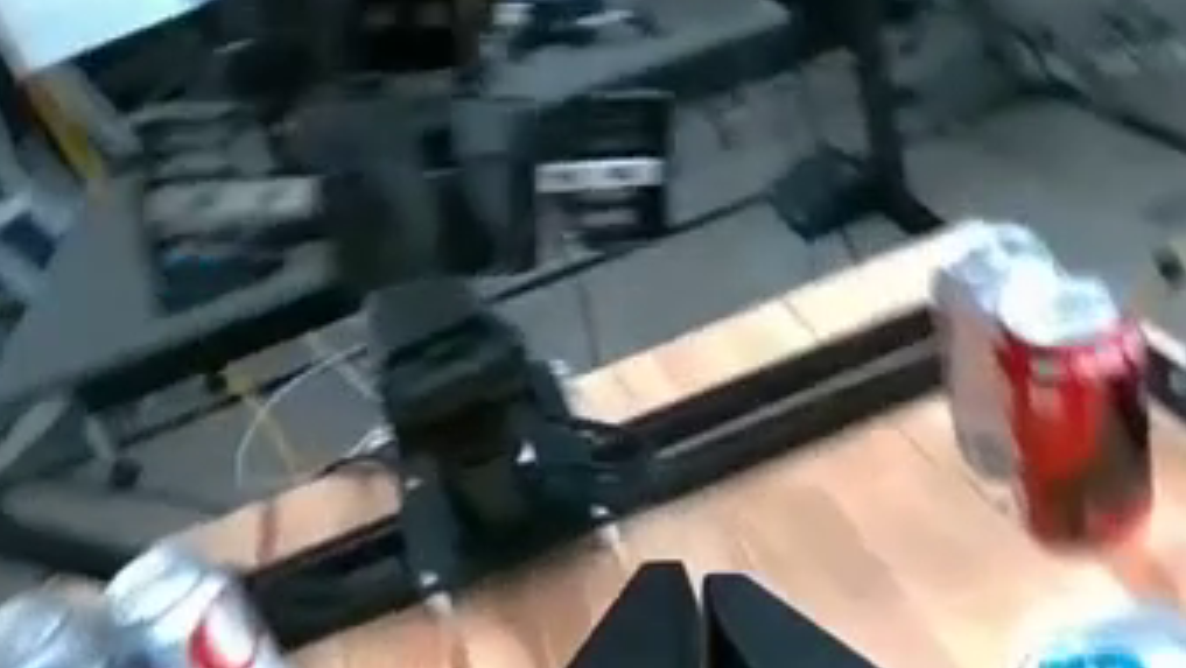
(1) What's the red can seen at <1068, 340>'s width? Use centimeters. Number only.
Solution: 5.8
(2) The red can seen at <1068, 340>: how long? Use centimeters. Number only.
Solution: 12.7
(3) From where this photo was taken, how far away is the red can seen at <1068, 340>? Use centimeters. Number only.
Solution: 50.0
